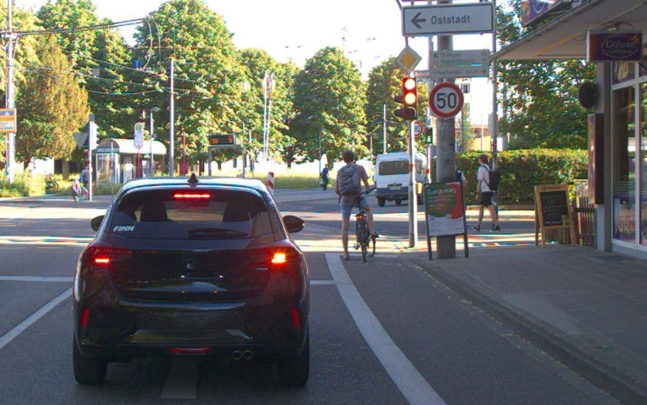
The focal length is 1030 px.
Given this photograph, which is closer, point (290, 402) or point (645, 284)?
point (290, 402)

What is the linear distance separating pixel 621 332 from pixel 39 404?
499cm

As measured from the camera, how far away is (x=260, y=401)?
6.89 m

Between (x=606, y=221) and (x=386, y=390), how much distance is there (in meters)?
10.8

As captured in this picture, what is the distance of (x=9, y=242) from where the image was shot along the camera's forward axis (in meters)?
20.6

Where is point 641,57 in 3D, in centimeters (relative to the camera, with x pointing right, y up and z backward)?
(424, 185, -1422)

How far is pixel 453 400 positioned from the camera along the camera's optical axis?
7.15m

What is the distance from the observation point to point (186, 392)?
678 cm

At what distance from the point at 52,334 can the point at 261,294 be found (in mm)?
3182

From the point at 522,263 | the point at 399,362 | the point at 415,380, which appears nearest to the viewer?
the point at 415,380

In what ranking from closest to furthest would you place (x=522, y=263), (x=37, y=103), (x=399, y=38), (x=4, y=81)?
(x=522, y=263)
(x=399, y=38)
(x=4, y=81)
(x=37, y=103)

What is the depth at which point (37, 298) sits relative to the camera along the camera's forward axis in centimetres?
1192

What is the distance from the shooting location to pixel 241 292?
692cm

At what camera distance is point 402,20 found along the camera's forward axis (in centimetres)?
1742

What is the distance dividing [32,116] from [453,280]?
5252 centimetres

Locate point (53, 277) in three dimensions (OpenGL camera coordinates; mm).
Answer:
(-3743, -994, -14056)

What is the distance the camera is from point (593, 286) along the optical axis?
483 inches

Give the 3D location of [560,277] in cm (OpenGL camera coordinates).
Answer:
(299, -90, -1341)

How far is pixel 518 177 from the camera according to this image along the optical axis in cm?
3754

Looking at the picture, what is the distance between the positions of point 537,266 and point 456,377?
23.9 ft

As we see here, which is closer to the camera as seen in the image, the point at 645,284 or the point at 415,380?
the point at 415,380

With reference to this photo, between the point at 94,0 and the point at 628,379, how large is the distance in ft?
239

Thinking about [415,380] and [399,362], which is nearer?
[415,380]
